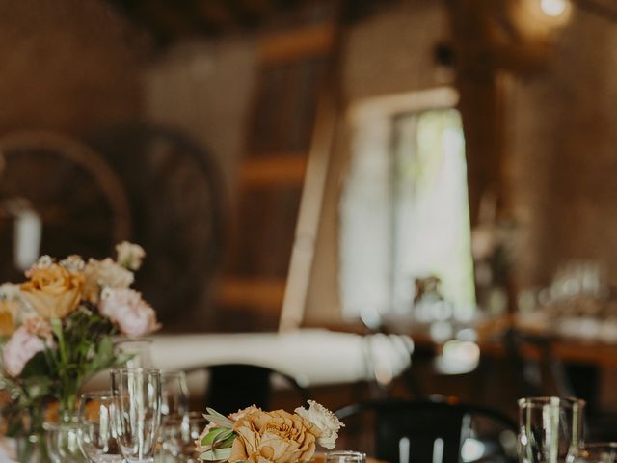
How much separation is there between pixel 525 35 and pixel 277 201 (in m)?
2.73

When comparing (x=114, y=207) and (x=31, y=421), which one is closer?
(x=31, y=421)

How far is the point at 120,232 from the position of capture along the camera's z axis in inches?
358

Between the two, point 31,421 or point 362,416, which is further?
point 362,416

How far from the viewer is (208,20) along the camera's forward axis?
368 inches

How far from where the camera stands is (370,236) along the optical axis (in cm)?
775

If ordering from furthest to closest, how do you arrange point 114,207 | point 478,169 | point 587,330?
point 114,207 > point 478,169 > point 587,330

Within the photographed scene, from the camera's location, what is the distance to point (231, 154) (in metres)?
9.10

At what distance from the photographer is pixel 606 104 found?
6441 mm

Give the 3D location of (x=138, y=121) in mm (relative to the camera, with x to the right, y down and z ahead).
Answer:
(-1711, -1110, 9875)

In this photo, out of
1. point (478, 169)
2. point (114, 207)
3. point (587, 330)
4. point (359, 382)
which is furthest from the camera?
point (114, 207)

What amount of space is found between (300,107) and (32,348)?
21.2ft

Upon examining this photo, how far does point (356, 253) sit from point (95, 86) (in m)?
3.36

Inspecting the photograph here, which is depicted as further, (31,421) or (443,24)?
(443,24)

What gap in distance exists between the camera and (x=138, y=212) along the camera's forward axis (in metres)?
9.48

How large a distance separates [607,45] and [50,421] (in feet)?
17.4

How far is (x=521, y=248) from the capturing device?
6.77 metres

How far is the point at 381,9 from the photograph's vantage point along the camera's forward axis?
7.81 m

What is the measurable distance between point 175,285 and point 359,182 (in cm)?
223

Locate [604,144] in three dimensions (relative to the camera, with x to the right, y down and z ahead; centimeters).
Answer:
(194, -57, 643)

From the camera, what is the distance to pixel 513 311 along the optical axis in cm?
628

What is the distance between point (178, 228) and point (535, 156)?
3812 millimetres

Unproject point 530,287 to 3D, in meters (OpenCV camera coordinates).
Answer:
(1.51, 0.38, 6.68)
